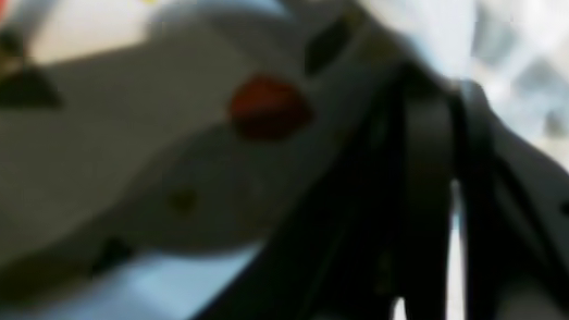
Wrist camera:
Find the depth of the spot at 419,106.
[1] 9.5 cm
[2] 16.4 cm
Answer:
1
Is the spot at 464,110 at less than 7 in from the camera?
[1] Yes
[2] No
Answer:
1
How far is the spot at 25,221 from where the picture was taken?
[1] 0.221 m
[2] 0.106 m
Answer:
2
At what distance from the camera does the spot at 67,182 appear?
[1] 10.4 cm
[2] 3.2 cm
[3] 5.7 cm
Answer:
1
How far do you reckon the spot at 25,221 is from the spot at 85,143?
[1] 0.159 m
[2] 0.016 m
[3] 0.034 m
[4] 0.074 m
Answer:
2
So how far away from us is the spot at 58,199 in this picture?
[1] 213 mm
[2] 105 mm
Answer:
2
